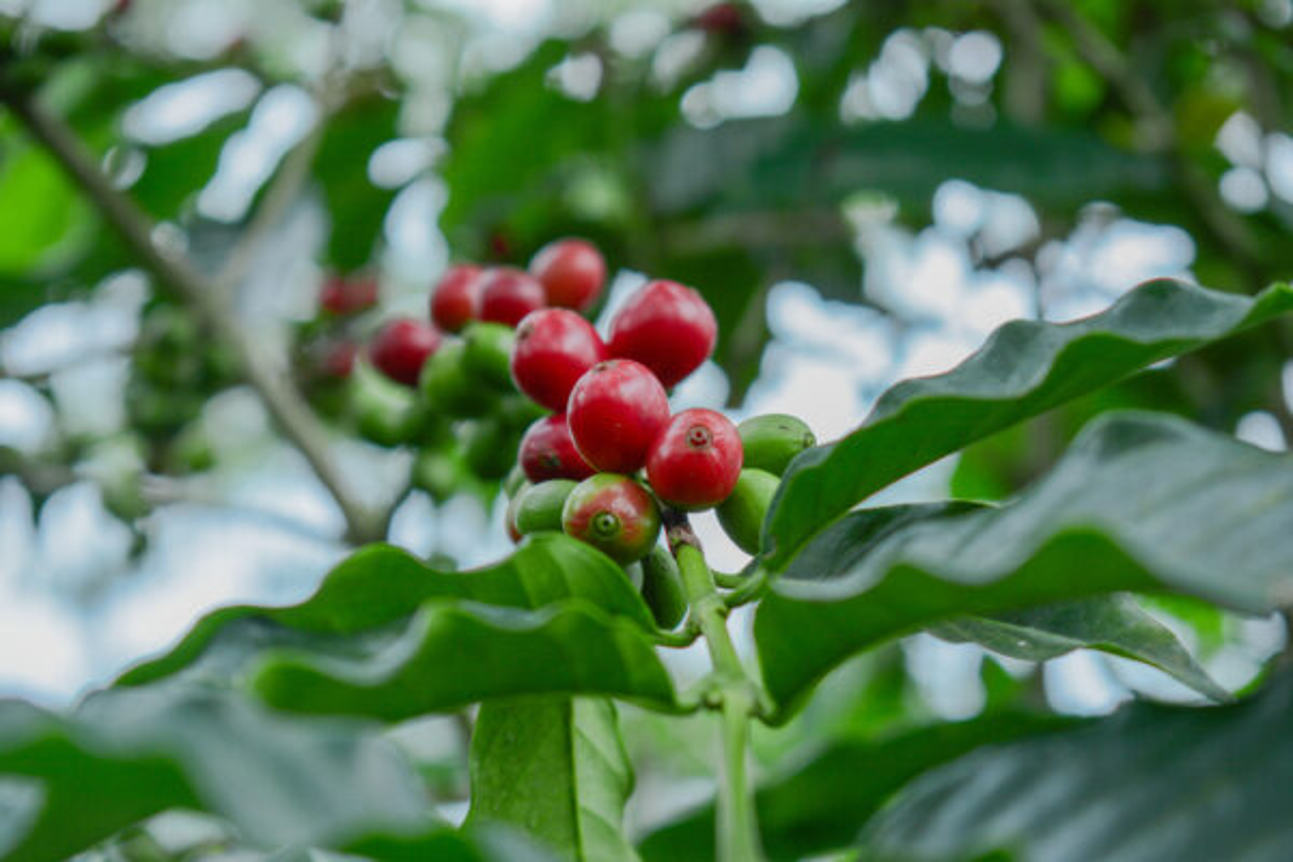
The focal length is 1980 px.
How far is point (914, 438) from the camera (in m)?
0.253
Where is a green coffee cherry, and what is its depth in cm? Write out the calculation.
Position in the image: (613, 516)
Endpoints: (569, 496), (658, 537)
Apparent span = sqrt((658 - 569)^2 + (537 - 496)^2) = 98 px
Physical span ≈ 1.3 cm
Depth = focal length * physical span / apparent span = 1980 * 1.3 / 98 = 26.3 cm
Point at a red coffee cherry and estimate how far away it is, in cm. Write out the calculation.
Position in the image: (617, 414)
Endpoints: (608, 470), (626, 360)
Apparent span = sqrt((626 - 608)^2 + (470 - 360)^2) = 111 px
Physical span ≈ 1.5 cm
Depth = focal length * physical span / apparent span = 1980 * 1.5 / 111 = 26.8 cm
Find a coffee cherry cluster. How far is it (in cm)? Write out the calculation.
Position in the image: (634, 432)
Endpoints: (531, 315), (746, 548)
Apparent span = sqrt((746 - 531)^2 + (548 - 315)^2) = 317 px
Physical span ≈ 4.4 cm
Depth = focal length * physical span / apparent span = 1980 * 4.4 / 317 = 27.5 cm
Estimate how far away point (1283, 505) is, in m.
0.210
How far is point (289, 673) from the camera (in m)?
0.214
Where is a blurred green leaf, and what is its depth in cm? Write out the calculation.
Position in the image: (412, 587)
Endpoints: (119, 682), (615, 565)
Apparent span = sqrt((615 - 119)^2 + (682 - 565)^2) = 510 px
Physical span ≈ 6.4 cm
Depth = focal length * physical span / apparent span = 1980 * 6.4 / 510 = 24.8 cm
